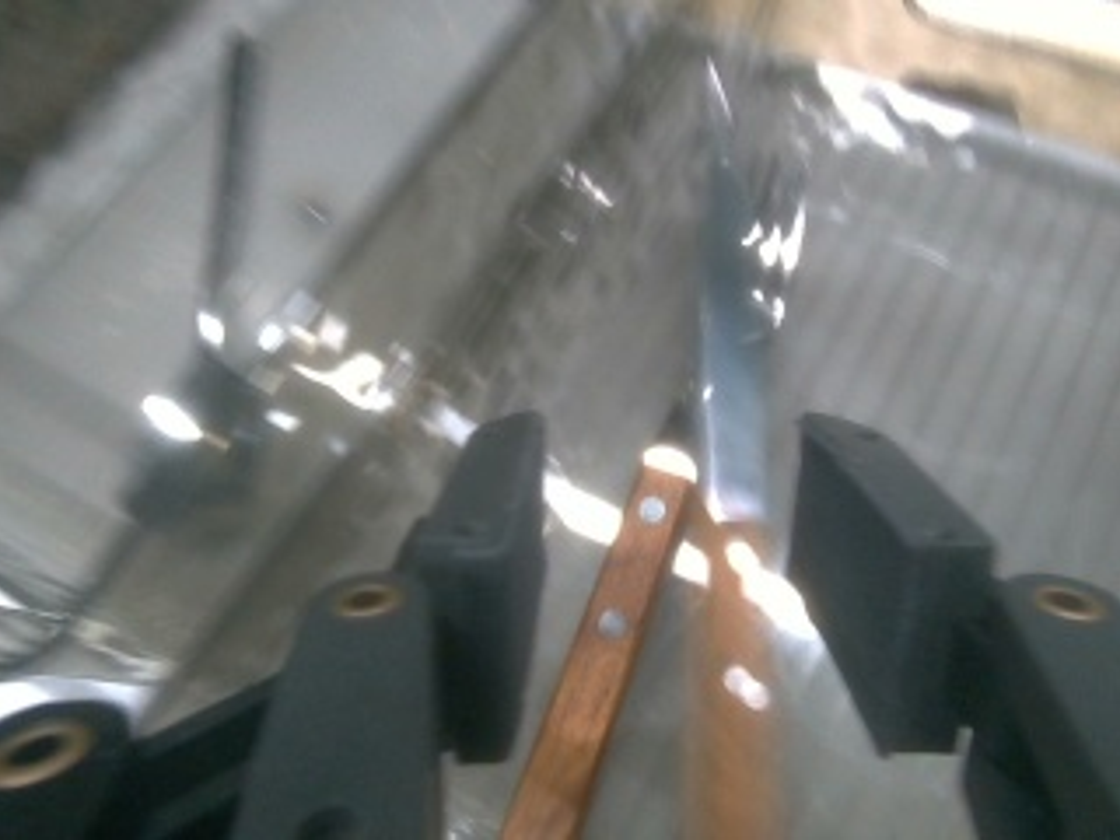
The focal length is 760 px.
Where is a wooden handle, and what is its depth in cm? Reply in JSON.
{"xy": [649, 516], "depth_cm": 19.9}
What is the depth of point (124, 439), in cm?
21.9
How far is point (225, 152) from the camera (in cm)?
26.0
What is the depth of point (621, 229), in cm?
23.3
